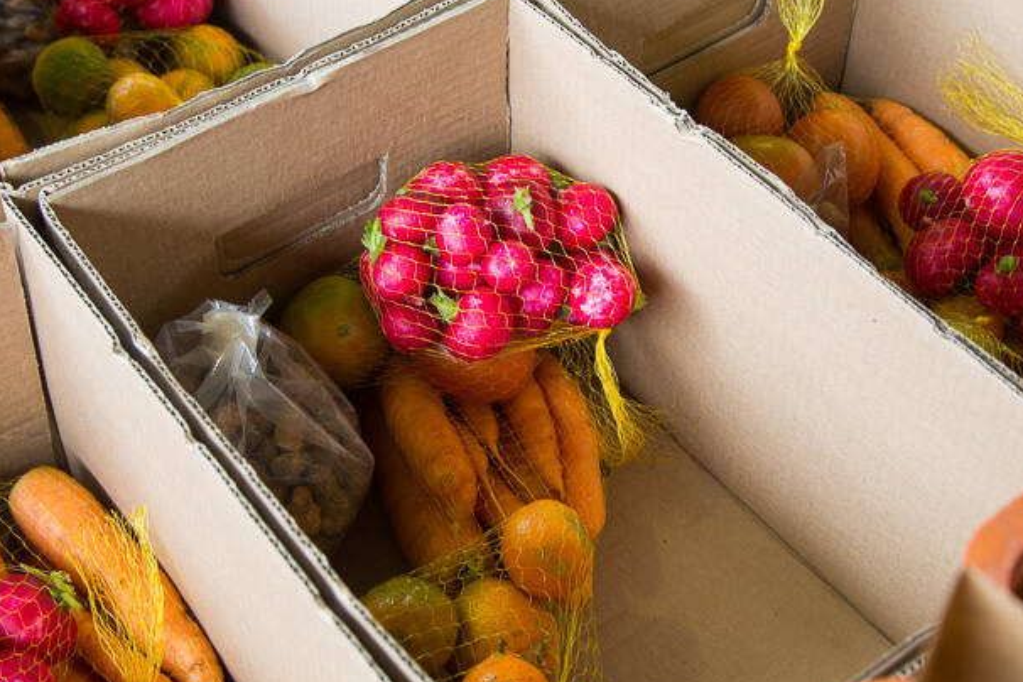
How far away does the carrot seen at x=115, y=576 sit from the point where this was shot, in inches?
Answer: approximately 40.8 inches
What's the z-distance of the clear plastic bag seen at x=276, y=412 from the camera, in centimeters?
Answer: approximately 104.1 centimeters
